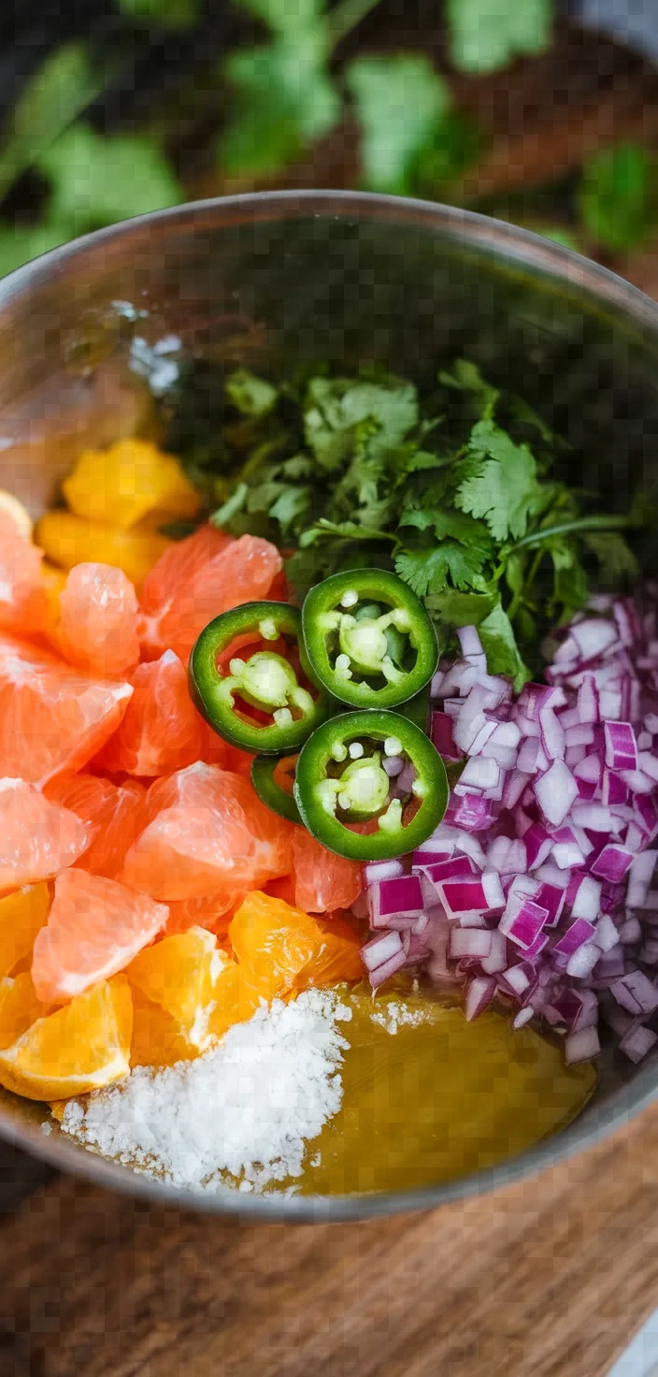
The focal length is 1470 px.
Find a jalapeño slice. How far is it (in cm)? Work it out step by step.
Position in the image: (258, 679)
Edge pixels: (233, 607), (282, 752)
Size in pixels = sqrt((282 - 233)**2 + (752 - 607)**2) = 153 px
True size ~ 2.9 cm
Distance = focal length * true size / size in pixels = 1470 * 2.9 / 153 = 27.9 cm
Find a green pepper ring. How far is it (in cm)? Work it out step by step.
Position in the image: (212, 680)
Edge pixels: (229, 612), (276, 755)
Size in pixels = sqrt((276 - 229)**2 + (755 - 612)**2) = 151 px
True size ~ 2.8 cm
Distance = focal length * true size / size in pixels = 1470 * 2.8 / 151 = 27.3 cm
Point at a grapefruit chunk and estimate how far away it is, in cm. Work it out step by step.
Position in the image: (207, 837)
Edge pixels: (128, 851), (291, 825)
Size in pixels = sqrt((291 - 128)**2 + (851 - 825)**2) = 165 px
True size ~ 3.0 cm
Distance = focal length * true size / size in pixels = 1470 * 3.0 / 165 = 26.7 cm
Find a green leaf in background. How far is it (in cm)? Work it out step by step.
Position in the image: (107, 178)
Edge pixels: (44, 175), (177, 181)
Size in pixels = sqrt((177 - 44)**2 + (181 - 175)**2) = 133 px
True size ~ 3.3 cm
Distance = focal length * true size / size in pixels = 1470 * 3.3 / 133 = 36.5 cm
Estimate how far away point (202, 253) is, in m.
0.306
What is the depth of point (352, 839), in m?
0.267
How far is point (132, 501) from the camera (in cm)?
31.2
